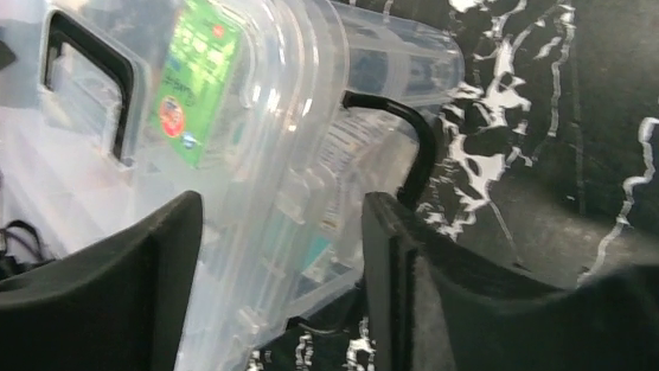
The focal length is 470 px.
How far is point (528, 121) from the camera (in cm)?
20.9
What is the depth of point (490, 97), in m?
0.219
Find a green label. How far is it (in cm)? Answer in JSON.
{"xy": [200, 62], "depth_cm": 15.0}
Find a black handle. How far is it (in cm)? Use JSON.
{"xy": [65, 30], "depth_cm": 20.3}
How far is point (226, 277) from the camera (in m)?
0.153
